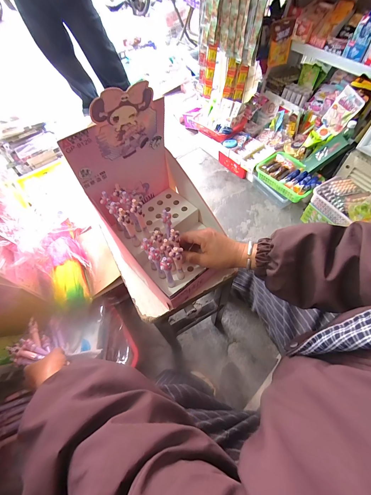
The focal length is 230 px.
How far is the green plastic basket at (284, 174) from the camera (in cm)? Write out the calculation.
Endpoints: (262, 161), (309, 194)
Real span ≈ 27.7 cm
Apparent span = √((309 − 262)² + (194 − 161)²) = 57 px
Distance from the camera = focal length × real span ÷ apparent span = 230 × 27.7 ÷ 57 = 111.8 cm
